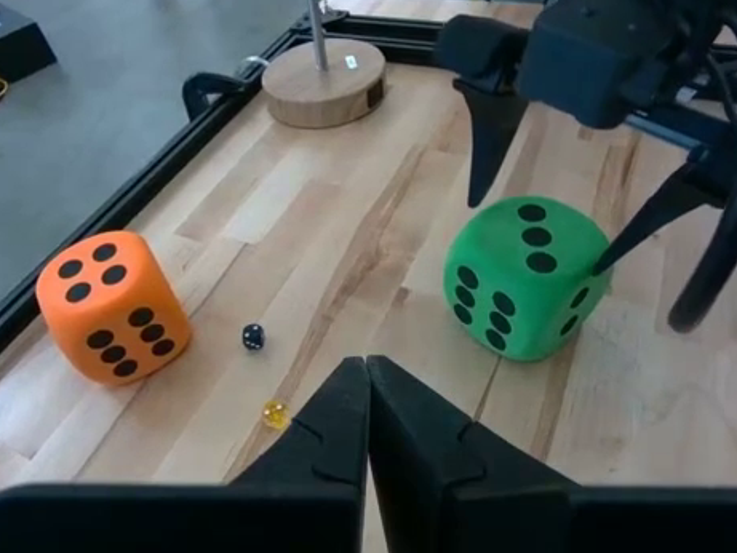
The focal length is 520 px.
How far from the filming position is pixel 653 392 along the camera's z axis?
1.119 ft

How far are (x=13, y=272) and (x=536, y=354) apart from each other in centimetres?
194.6

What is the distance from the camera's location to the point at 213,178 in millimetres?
519

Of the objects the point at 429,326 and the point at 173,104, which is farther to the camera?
the point at 173,104

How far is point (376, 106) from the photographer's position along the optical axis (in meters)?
0.577

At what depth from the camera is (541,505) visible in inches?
1.64

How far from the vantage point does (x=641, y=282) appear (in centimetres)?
39.9

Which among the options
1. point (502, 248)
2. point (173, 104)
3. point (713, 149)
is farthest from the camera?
point (173, 104)

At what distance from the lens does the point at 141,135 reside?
87.46 inches

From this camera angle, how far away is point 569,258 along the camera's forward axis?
0.314 m

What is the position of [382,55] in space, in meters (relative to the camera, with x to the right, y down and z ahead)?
(0.016, -0.270, 0.638)

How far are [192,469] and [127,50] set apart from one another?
3065mm

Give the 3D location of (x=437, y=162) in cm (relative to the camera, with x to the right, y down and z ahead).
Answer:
(6.4, -10.9, 50.7)

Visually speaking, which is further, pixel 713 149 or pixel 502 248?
pixel 502 248

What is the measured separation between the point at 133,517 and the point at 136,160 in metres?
2.331

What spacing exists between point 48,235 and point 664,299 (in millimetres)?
2032

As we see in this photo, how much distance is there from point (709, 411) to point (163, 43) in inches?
122.64

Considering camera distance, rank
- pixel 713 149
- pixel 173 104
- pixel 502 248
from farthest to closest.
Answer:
pixel 173 104 → pixel 502 248 → pixel 713 149

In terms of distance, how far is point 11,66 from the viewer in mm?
2611

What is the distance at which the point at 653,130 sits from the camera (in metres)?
0.268

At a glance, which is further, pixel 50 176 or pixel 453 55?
pixel 50 176

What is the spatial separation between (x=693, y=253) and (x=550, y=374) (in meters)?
0.160

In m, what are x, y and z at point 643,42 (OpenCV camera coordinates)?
(0.104, -0.089, 0.208)
